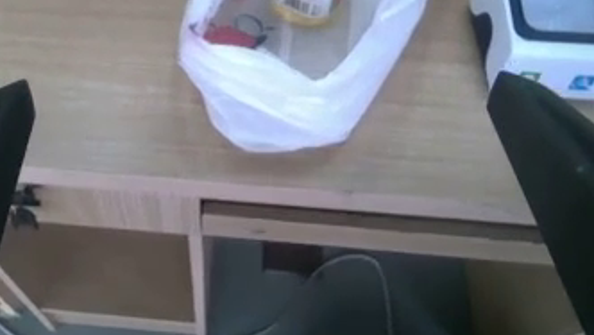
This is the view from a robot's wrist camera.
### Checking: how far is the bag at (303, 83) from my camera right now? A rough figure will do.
It's about 40cm away.

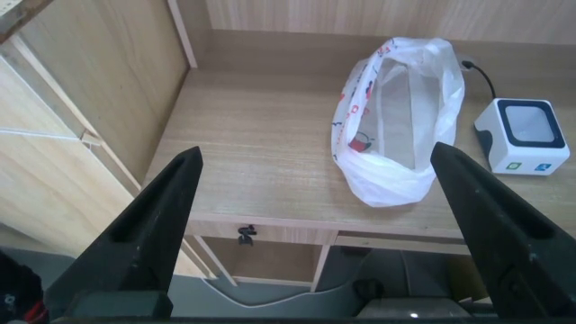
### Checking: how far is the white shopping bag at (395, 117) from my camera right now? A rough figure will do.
It's about 53cm away.

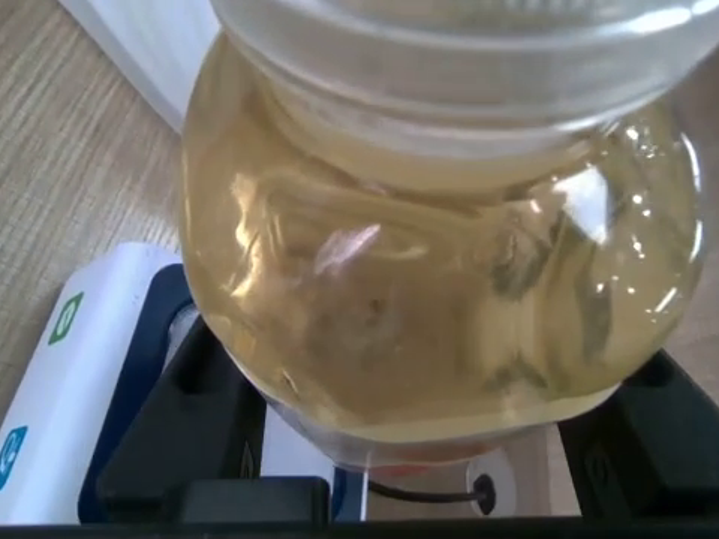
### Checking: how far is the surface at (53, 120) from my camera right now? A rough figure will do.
It's about 18cm away.

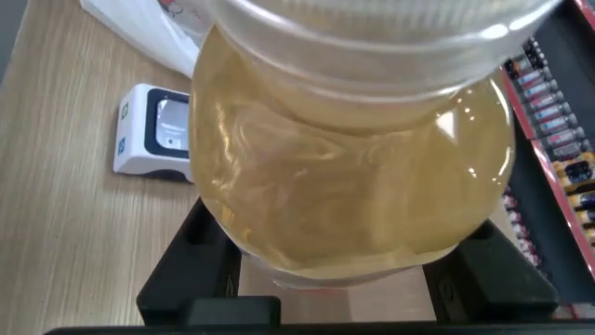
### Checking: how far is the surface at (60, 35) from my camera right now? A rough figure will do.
It's about 33cm away.

